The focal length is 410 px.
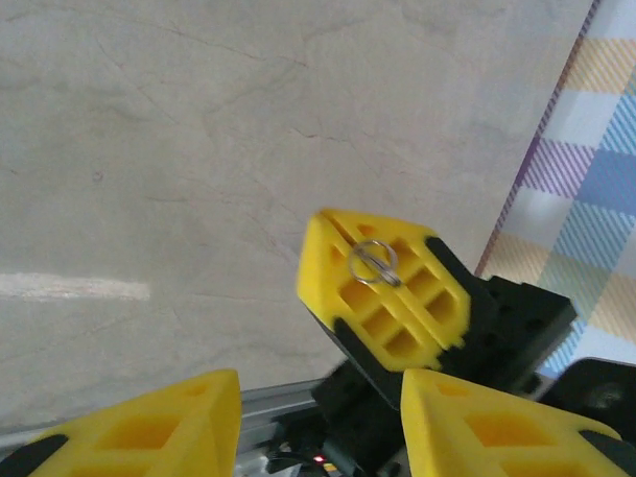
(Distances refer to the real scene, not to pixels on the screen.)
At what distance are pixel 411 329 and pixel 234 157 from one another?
19.3 centimetres

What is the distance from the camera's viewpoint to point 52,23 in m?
0.192

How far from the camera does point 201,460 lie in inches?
2.57

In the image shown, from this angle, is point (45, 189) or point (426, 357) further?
point (45, 189)

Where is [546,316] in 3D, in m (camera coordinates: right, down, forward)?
(0.085, 0.029, 0.152)

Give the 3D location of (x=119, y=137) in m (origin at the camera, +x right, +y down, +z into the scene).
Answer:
(-0.112, -0.057, 0.230)

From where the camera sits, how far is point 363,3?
315 millimetres

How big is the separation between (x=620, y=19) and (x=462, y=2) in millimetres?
445

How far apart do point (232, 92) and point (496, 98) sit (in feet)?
1.259

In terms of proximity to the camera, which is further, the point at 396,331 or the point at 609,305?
the point at 609,305

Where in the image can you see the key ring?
[373,263]

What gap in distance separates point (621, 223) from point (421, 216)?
358mm

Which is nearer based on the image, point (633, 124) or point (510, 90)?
point (510, 90)

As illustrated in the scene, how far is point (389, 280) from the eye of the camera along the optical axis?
13.9 centimetres

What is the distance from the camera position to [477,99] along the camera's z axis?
1.590ft

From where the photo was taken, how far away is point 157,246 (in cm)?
26.9

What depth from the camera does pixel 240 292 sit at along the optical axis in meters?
0.334

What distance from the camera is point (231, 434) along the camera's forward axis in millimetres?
85
